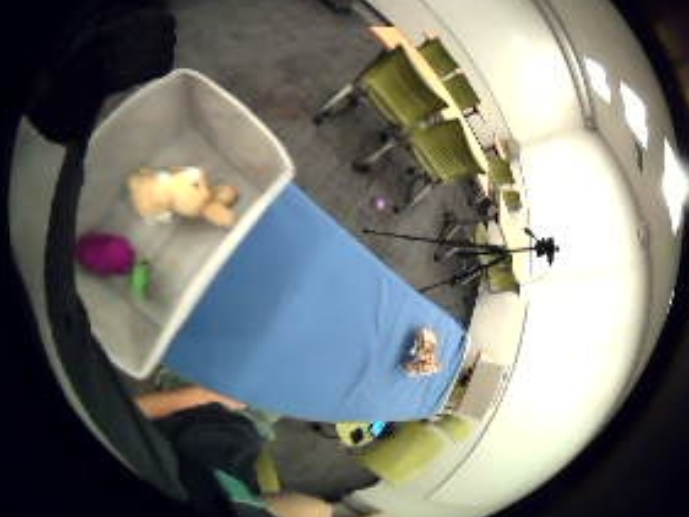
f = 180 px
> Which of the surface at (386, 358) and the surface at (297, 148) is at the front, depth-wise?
the surface at (386, 358)
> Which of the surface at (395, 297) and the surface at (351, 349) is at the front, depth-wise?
the surface at (351, 349)
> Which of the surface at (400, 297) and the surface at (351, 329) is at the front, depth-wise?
the surface at (351, 329)
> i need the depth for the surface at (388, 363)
49.5 cm
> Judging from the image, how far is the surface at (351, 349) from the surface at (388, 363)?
15.0 cm
